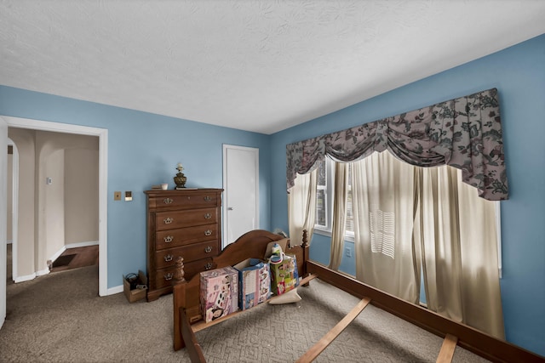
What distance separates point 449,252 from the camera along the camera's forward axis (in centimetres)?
200

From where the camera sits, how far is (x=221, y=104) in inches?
109

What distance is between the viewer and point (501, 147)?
1.65 meters

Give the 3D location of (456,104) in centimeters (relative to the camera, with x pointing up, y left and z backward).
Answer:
(67, -162, -184)

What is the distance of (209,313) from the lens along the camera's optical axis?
1.66m

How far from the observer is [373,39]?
1.55 metres

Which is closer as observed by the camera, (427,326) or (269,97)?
(427,326)

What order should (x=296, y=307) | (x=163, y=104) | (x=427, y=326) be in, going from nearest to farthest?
(x=427, y=326) < (x=296, y=307) < (x=163, y=104)

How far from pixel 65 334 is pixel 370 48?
364 cm

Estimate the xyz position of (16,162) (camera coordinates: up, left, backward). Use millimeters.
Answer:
(268, 3662, -3002)

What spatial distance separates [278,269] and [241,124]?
2.48 meters

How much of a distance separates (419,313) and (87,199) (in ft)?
21.0

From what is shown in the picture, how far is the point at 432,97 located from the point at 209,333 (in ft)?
10.2

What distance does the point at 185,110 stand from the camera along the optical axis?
2.97m

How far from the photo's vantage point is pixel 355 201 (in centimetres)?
277

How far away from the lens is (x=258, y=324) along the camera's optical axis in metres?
2.04

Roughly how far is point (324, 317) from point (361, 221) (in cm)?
121

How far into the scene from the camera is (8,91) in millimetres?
2209

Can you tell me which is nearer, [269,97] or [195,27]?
[195,27]

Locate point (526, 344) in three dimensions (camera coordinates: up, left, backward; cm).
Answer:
(-126, -196, -162)

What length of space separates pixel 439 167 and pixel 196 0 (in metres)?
2.40

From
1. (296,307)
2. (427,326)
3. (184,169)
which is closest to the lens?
(427,326)

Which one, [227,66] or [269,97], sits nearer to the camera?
[227,66]
